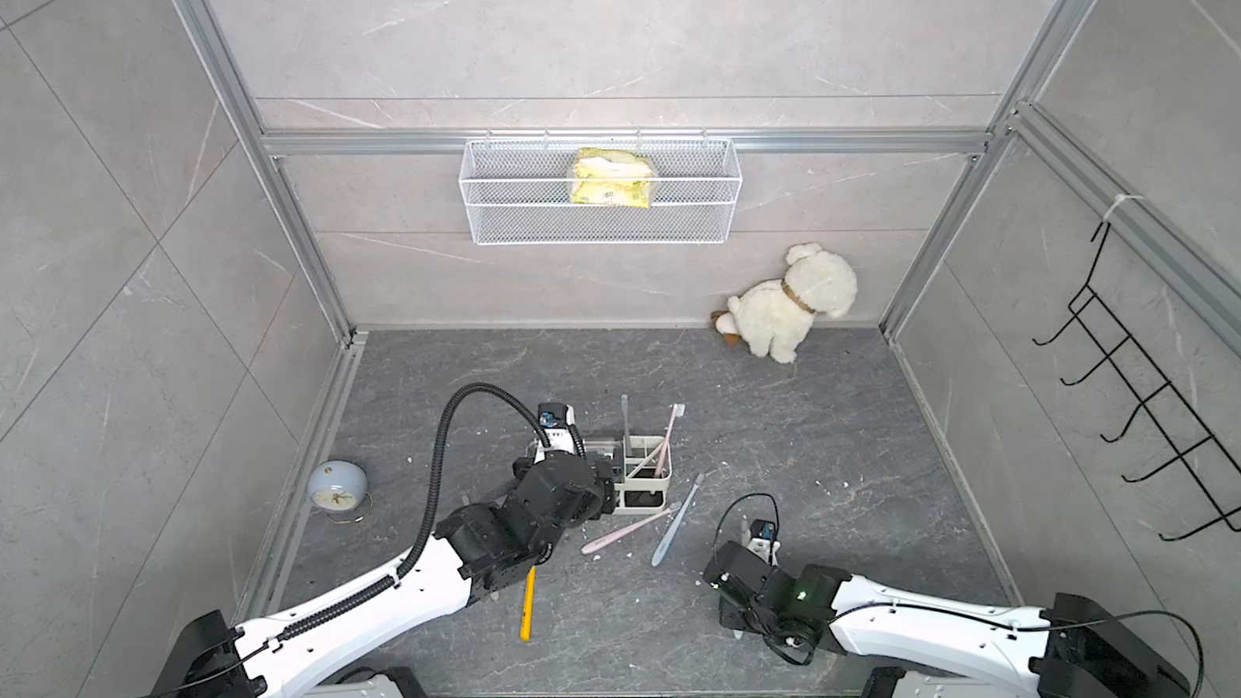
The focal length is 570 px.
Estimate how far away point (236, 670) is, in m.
0.411
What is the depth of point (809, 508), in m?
0.966
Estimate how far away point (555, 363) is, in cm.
117.6
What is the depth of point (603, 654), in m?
0.823
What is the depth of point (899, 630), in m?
0.530
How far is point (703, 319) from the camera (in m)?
1.254
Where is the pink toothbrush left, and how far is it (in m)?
(596, 544), 0.917 m
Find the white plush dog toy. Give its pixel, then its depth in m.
(775, 317), 1.113 m
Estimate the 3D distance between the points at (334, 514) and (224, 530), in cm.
15.6
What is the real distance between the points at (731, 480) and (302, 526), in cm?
73.2
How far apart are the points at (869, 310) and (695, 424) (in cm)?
51.4
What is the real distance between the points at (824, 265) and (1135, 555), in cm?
60.7
